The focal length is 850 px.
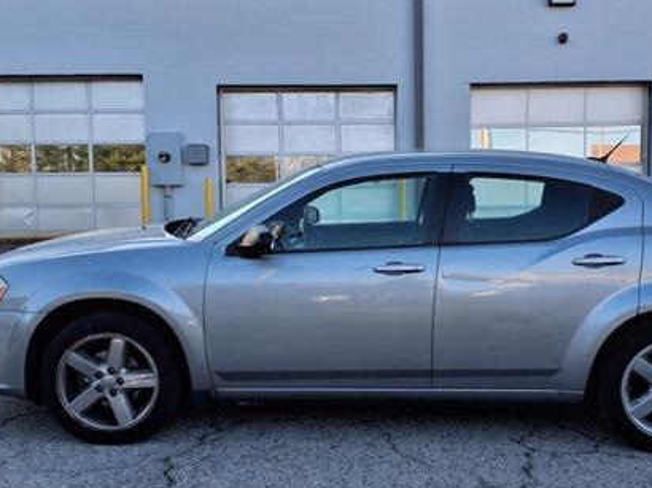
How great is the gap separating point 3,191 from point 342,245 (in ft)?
41.7

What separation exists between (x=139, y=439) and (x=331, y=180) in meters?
1.73

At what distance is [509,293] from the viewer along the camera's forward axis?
431cm

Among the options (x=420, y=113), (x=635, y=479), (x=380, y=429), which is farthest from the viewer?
(x=420, y=113)

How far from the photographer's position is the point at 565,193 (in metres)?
4.50

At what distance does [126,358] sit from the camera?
4.56m

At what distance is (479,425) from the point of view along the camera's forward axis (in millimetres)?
4810

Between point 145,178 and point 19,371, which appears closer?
point 19,371

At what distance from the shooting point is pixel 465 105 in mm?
14839

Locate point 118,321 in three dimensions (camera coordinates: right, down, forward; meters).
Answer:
(-1.08, 0.41, 4.53)

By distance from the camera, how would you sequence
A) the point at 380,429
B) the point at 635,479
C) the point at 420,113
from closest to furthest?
the point at 635,479 → the point at 380,429 → the point at 420,113

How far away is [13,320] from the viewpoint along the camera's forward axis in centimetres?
458

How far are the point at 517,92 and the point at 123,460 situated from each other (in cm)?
1210

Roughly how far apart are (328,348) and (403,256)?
0.62 m

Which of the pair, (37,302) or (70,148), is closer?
(37,302)

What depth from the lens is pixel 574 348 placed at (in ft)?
14.1

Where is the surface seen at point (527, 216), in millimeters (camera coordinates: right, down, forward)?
(1076, -145, 4490)

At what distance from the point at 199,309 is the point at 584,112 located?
11906 millimetres

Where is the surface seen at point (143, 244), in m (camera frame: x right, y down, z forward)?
(-0.99, 0.00, 4.72)

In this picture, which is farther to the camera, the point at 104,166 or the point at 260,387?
the point at 104,166

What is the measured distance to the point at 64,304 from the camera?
4570 mm

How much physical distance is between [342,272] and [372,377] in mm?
580

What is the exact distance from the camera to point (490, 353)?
14.3 feet
